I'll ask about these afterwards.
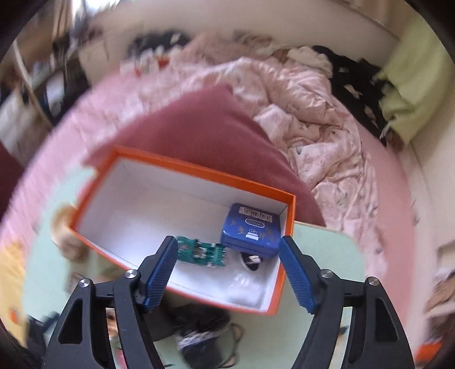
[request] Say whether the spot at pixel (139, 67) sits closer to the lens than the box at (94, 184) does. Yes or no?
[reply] no
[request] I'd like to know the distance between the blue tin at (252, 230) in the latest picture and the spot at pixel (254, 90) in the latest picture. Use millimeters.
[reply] 407 mm
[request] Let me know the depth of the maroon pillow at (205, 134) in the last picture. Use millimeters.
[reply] 249 mm
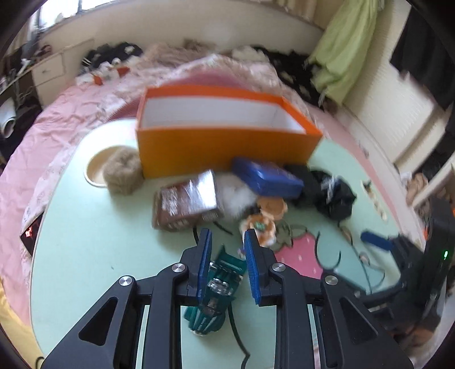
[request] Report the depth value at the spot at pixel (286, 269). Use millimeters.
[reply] 76 mm
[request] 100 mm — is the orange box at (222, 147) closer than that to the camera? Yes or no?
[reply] no
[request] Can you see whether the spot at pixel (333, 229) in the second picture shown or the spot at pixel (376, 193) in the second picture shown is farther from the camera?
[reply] the spot at pixel (376, 193) in the second picture shown
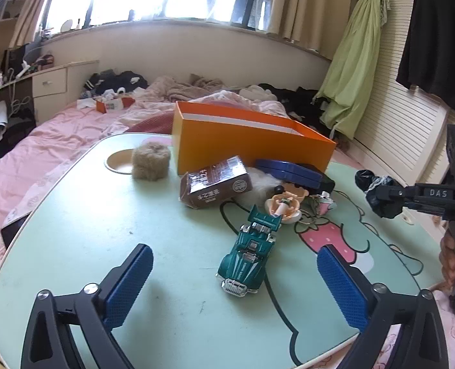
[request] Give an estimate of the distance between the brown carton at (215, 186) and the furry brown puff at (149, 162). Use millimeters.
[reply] 80 mm
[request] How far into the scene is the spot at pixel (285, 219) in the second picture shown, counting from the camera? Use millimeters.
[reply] 192 mm
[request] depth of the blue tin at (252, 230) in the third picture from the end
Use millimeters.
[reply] 186 mm
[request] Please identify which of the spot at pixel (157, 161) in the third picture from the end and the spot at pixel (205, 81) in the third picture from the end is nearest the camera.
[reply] the spot at pixel (157, 161) in the third picture from the end
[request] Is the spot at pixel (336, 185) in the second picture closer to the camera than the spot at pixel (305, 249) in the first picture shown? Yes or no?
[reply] yes
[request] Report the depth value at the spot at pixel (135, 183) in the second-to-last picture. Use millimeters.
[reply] 167 mm
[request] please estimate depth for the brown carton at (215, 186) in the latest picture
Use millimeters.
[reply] 172 mm
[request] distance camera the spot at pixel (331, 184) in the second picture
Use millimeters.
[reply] 194 mm
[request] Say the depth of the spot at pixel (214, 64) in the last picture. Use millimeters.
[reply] 1233 mm
